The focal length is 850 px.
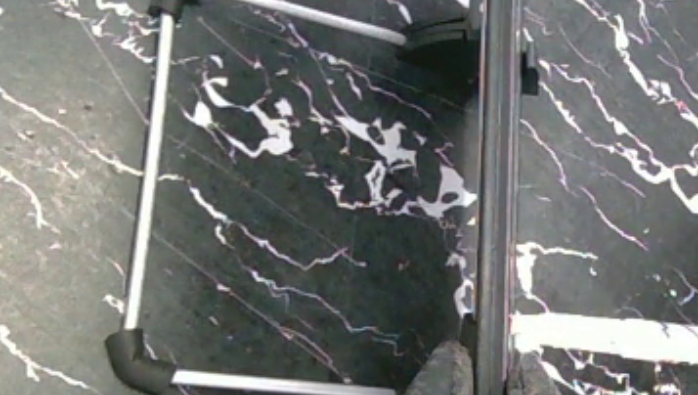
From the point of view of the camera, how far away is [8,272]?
0.289 meters

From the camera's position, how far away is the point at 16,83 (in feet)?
1.011

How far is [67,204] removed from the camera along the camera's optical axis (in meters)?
0.303

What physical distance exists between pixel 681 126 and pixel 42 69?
0.333 meters

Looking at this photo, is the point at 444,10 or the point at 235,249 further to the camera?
the point at 444,10

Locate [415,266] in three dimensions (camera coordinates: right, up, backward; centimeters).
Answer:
(2.9, -3.0, -36.0)

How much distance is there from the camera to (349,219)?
1.151 feet

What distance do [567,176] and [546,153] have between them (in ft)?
0.054

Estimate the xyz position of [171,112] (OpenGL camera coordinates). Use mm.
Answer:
(-63, 30, -330)

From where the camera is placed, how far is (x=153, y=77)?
1.086 ft

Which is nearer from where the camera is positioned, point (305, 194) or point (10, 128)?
point (10, 128)

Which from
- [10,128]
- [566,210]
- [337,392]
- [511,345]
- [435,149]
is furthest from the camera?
[566,210]

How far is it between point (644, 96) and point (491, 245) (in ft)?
1.175

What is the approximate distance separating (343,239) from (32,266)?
0.113m

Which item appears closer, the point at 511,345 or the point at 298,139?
the point at 511,345

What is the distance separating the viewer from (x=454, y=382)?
11.8cm

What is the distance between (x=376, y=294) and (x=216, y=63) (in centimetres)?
10.9

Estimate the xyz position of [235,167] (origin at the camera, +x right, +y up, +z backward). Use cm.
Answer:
(-4.1, 1.1, -33.5)

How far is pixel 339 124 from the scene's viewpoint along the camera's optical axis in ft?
1.190

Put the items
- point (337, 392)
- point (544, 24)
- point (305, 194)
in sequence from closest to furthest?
point (337, 392) → point (305, 194) → point (544, 24)

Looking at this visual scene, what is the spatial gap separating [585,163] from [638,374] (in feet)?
0.363

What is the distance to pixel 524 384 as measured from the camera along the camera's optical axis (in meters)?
0.116

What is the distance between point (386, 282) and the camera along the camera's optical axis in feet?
1.150
